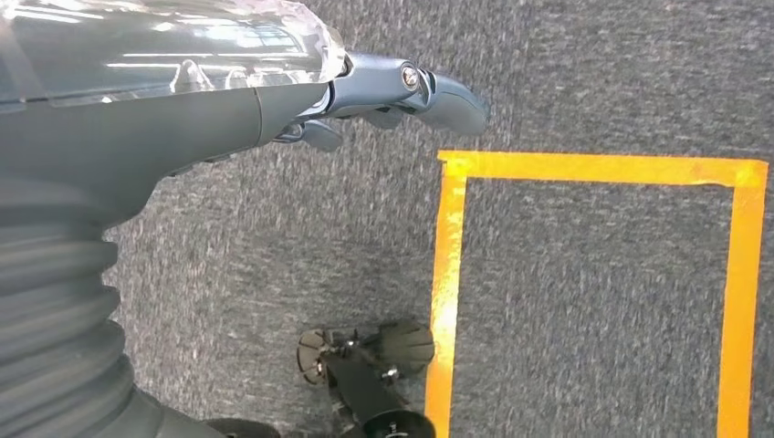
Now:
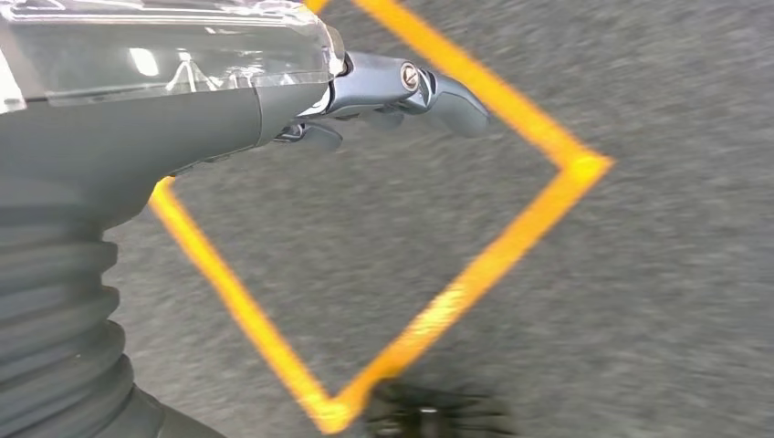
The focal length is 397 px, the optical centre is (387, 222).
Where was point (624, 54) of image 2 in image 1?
out of view
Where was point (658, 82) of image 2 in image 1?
out of view
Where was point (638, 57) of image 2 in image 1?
out of view
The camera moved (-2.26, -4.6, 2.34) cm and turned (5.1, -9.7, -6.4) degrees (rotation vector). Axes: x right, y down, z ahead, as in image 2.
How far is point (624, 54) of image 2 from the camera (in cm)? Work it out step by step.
Match in image 1: out of view, so can't triangulate
Estimated depth ≈ 30.8 cm
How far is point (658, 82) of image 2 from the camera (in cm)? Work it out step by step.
Match in image 1: out of view, so can't triangulate
Estimated depth ≈ 30.1 cm
